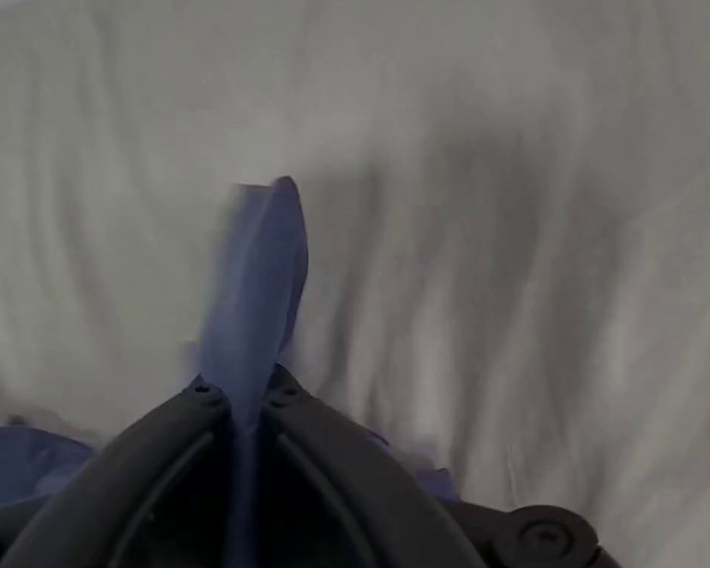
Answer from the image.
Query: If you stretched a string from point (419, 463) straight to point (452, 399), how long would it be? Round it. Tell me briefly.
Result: About 0.04 m, straight-line.
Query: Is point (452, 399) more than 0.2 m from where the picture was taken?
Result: Yes.
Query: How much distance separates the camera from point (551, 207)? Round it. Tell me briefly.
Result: About 0.24 m from the camera.
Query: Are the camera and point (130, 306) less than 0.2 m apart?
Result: No.
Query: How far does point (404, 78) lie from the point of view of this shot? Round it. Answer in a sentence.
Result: I'd say 0.29 m.
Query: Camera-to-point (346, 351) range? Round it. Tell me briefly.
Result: 0.26 m.
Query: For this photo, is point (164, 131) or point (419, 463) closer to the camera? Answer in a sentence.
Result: Point (419, 463) is nearer.
